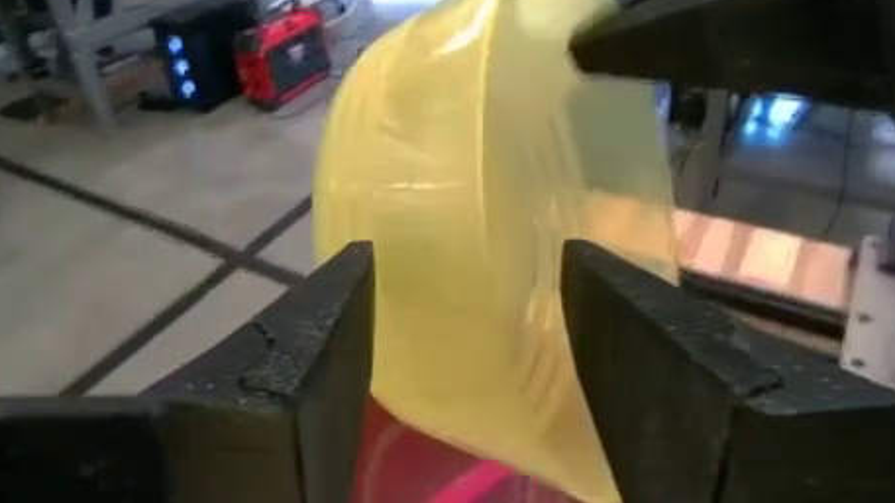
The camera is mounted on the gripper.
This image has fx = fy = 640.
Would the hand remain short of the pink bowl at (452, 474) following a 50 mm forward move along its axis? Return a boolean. true
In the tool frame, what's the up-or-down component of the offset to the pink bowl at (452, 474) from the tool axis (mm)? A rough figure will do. down: 162 mm
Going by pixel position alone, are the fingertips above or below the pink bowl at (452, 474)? above
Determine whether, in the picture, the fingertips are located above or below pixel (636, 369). above
